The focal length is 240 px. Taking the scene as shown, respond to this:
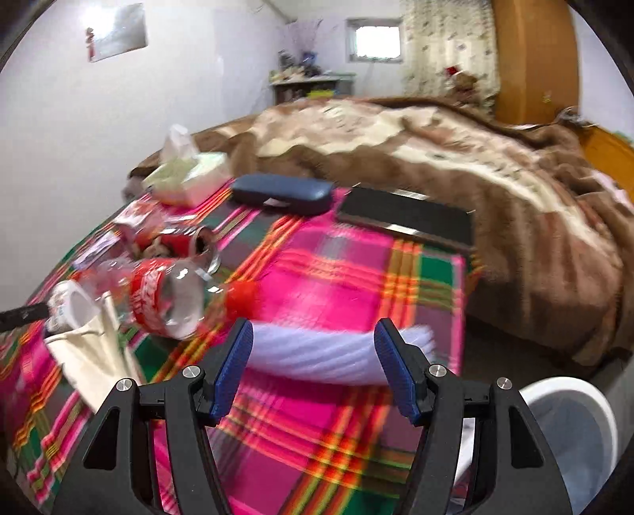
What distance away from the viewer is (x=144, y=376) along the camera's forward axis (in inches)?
5.63

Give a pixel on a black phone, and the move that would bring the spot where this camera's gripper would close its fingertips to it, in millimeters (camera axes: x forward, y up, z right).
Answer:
(408,218), offset (113, 85, 103)

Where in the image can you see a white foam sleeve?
(317, 353)

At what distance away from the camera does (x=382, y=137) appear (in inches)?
26.11

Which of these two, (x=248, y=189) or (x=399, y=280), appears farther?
(x=248, y=189)

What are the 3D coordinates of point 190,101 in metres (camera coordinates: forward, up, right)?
(1.253, 1.114, -0.820)

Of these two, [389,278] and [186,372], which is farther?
[389,278]

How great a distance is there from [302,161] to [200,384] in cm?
46.9

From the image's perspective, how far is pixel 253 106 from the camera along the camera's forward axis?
5.904 feet

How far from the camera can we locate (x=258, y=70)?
5.478 feet

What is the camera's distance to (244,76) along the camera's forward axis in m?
1.566

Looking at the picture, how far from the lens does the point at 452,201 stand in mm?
375

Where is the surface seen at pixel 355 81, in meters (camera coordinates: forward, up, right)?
(1.917, 1.817, 0.448)

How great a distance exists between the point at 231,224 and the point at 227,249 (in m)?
0.047

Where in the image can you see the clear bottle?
(167, 293)

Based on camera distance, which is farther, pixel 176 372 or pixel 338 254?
pixel 338 254

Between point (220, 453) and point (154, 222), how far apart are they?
0.286 metres

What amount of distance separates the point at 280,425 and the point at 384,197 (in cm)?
25.3

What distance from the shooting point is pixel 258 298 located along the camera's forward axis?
0.496 ft

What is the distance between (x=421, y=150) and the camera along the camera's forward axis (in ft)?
1.866

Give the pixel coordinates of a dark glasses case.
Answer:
(281, 194)

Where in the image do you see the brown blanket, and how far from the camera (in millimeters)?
[436,159], 499 millimeters

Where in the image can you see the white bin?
(575, 428)
